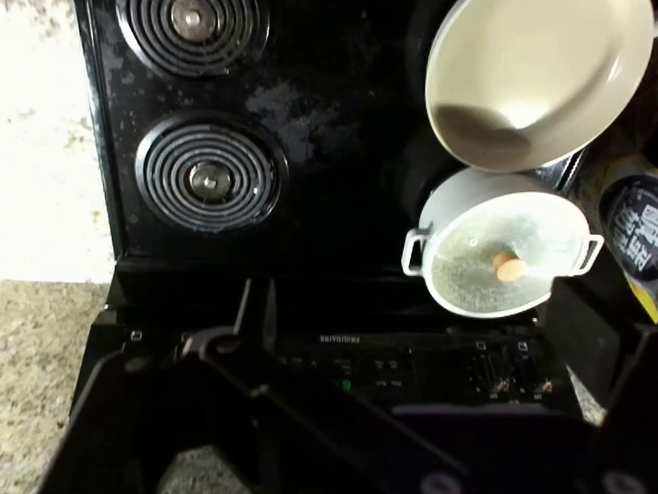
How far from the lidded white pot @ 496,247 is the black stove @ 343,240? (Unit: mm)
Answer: Approximately 254 mm
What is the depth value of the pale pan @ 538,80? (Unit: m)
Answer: Approximately 0.736 m
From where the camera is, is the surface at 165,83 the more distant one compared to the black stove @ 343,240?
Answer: No
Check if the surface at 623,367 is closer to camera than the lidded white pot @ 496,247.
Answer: Yes
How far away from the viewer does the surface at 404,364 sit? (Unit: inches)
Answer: Approximately 31.6 in
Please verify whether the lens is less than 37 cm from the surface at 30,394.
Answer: No
